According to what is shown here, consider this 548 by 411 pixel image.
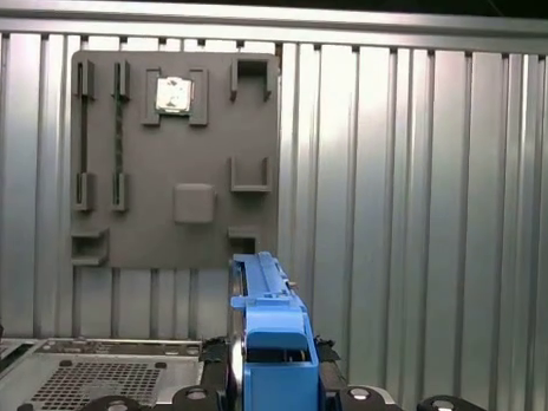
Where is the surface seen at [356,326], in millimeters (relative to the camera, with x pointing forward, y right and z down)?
(491, 84, 124)

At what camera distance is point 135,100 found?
45.1cm

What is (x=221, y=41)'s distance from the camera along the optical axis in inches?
18.38

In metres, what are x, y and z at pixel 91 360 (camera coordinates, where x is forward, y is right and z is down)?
(0.401, -0.160, 0.136)

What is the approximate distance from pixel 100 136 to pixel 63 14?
0.133 metres

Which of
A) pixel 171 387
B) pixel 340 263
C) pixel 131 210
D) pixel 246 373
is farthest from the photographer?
pixel 340 263

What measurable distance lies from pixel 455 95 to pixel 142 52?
323 mm

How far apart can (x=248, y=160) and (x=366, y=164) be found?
0.400 feet

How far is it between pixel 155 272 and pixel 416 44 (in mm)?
356

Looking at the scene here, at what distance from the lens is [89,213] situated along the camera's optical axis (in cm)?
44.8

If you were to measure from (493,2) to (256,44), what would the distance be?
115.0 cm

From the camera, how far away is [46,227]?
45.6cm

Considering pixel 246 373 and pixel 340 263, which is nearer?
pixel 246 373

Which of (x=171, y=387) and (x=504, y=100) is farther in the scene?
(x=504, y=100)

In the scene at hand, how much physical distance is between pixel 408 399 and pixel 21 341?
0.394 m

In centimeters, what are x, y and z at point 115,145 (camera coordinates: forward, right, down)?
(43.4, -15.1, -5.7)

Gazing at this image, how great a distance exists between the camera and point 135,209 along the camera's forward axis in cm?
45.7

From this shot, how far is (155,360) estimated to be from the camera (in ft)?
1.340

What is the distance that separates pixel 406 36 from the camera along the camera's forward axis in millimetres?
486

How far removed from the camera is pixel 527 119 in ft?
1.647

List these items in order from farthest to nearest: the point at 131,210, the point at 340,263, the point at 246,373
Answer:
the point at 340,263, the point at 131,210, the point at 246,373

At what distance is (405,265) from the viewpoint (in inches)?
19.47

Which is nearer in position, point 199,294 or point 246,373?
point 246,373
